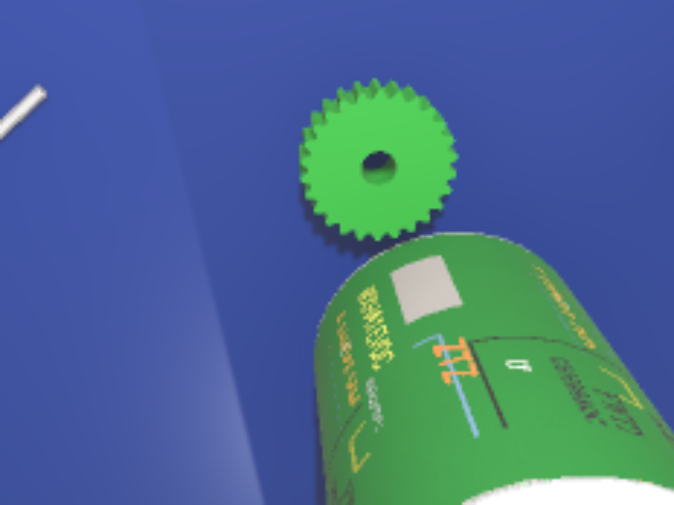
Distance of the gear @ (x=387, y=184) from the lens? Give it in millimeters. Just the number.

217

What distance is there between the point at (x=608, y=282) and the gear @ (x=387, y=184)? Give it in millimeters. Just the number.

73

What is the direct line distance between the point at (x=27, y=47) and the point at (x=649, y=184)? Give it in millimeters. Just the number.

161

